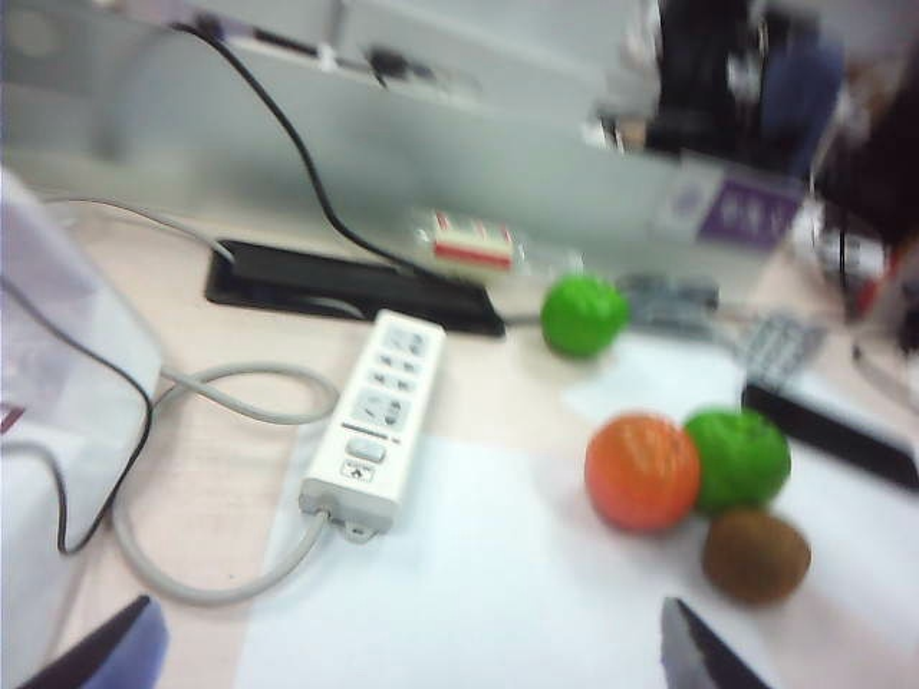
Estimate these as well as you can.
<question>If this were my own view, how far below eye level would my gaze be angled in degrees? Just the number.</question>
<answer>32</answer>
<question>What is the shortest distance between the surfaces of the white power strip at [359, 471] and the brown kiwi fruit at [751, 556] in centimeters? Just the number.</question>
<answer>19.6</answer>
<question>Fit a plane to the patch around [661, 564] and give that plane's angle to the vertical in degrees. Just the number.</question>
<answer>88</answer>
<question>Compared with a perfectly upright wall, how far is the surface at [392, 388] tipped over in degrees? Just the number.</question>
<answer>89</answer>
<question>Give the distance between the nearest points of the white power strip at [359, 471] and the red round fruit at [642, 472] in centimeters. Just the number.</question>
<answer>10.9</answer>
